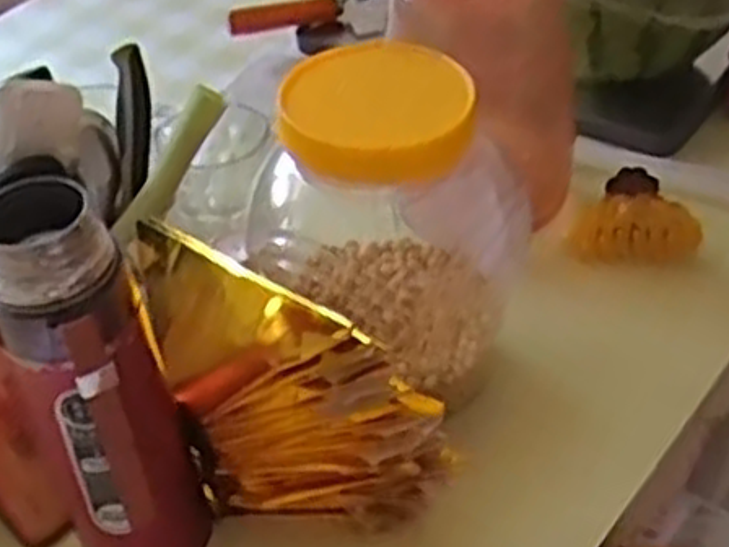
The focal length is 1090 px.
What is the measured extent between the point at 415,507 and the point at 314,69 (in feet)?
0.746

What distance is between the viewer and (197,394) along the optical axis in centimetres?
54.7

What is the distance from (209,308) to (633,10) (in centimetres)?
37.7

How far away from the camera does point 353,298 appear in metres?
0.621

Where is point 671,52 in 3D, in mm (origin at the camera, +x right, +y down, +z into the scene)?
(219, -157, 782)

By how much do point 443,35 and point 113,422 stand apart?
1.056ft

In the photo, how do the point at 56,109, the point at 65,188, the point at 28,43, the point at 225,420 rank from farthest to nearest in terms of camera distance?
the point at 28,43, the point at 56,109, the point at 225,420, the point at 65,188

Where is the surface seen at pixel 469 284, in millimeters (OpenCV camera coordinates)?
(61, 6, 630)

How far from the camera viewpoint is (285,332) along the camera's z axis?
48.8 centimetres

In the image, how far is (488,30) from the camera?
647 millimetres

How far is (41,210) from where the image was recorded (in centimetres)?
44.9

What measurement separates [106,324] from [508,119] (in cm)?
34.4

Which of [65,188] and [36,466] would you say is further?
[36,466]

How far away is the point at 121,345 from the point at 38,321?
0.125ft

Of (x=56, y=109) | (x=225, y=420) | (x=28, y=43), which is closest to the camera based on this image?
(x=225, y=420)

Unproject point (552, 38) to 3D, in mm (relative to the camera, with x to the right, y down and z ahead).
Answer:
(112, -139, 652)

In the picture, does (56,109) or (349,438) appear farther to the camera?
(56,109)

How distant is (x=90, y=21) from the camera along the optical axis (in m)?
0.983

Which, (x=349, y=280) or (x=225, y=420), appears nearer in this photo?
(x=225, y=420)

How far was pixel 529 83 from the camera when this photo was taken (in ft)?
2.237

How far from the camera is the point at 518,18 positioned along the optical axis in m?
0.633

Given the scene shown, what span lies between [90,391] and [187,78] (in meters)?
0.513

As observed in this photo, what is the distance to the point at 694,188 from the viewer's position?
2.462 feet
